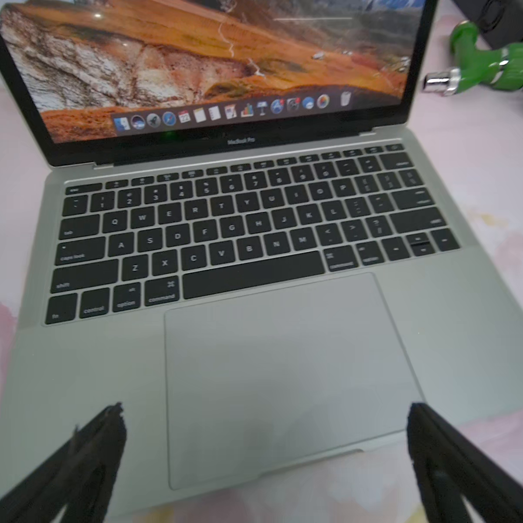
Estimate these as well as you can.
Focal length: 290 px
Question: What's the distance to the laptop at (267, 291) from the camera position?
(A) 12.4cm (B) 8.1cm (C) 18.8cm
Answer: C

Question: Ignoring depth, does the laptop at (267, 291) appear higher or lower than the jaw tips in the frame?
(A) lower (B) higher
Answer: B

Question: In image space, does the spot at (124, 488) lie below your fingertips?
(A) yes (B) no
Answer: A

